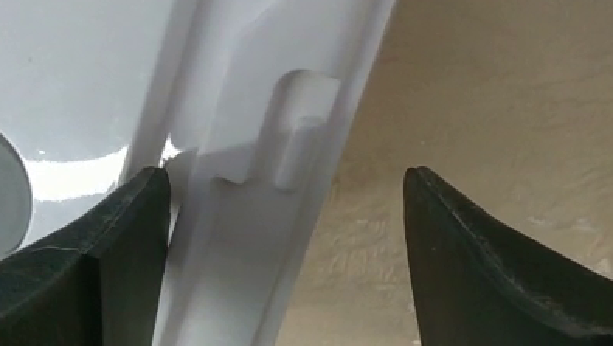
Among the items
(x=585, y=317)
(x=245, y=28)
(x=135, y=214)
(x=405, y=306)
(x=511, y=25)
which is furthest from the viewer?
(x=405, y=306)

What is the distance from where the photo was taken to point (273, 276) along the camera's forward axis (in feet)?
0.459

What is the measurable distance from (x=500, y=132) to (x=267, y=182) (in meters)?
0.164

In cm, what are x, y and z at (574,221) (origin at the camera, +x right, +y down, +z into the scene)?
(10.8, 1.9, 27.7)

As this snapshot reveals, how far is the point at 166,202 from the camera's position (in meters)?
0.141

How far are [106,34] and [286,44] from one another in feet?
0.139

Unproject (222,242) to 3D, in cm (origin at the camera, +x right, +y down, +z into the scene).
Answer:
(-1.8, 1.5, 14.6)

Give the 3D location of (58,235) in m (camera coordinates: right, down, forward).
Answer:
(-0.039, 0.010, 0.105)

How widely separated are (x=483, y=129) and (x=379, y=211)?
57mm

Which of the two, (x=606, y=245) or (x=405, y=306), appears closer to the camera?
(x=606, y=245)

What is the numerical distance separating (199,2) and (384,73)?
0.156 m

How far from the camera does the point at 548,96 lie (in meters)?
0.270

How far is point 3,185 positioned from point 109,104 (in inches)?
1.35

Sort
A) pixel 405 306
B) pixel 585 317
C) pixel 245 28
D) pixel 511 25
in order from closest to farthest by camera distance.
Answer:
pixel 585 317 < pixel 245 28 < pixel 511 25 < pixel 405 306

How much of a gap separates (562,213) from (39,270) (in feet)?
0.767

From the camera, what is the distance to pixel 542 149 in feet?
0.902

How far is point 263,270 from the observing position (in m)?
0.141

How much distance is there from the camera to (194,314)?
0.151m

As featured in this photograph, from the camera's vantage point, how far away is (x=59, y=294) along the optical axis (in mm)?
82

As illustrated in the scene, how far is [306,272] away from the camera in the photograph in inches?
12.33

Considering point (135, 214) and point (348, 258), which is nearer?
point (135, 214)

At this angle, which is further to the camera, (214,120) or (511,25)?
(511,25)

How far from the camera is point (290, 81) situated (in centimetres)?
13.7
